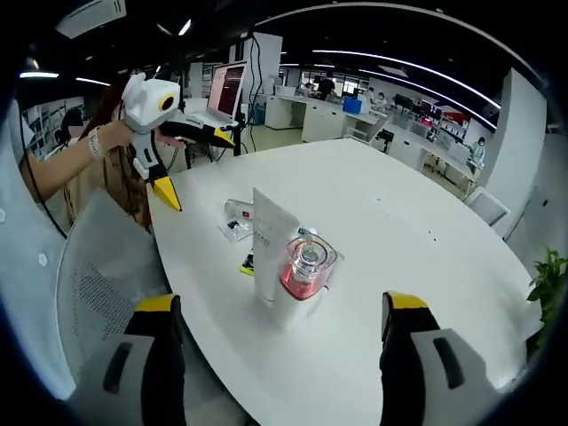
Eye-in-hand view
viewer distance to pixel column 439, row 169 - 3.08 m
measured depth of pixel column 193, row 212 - 0.42 m
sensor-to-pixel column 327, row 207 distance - 0.48 m
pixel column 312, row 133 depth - 2.86 m
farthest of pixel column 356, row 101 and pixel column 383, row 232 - pixel column 356, row 101
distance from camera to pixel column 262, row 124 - 3.76 m
